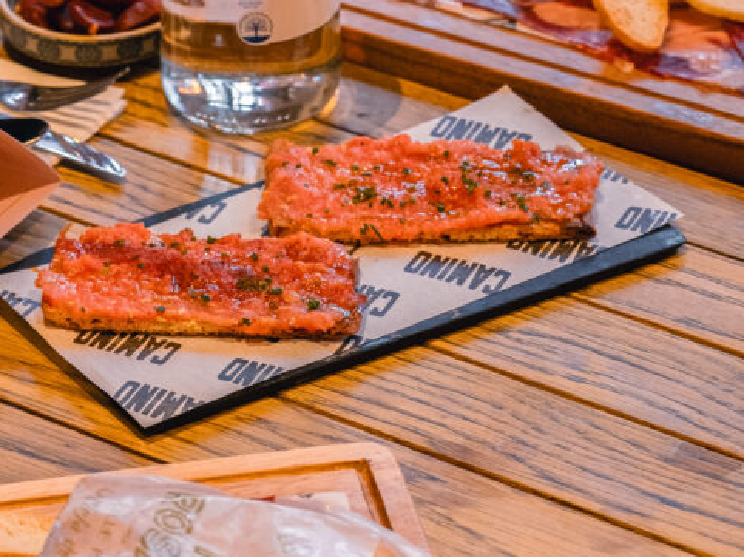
**Can you measure the paper wrapper at 385,283 to point 145,411?
1: 68 millimeters
2: 120 millimeters**
2

**Can you measure point 116,185 to point 633,505?
1: 73 millimeters
2: 37 millimeters
3: 279 millimeters
4: 143 millimeters**
3

**Depth ordering question: point 633,505 in front of point 116,185 relative to the camera?
1: No
2: Yes**
2

**distance from camera to the paper wrapper at 385,283?
1: 674 millimeters
2: 1060 millimeters**
2

**How far is point 145,411 from where the picture was taken?
1: 639 millimeters
2: 1004 millimeters**
2

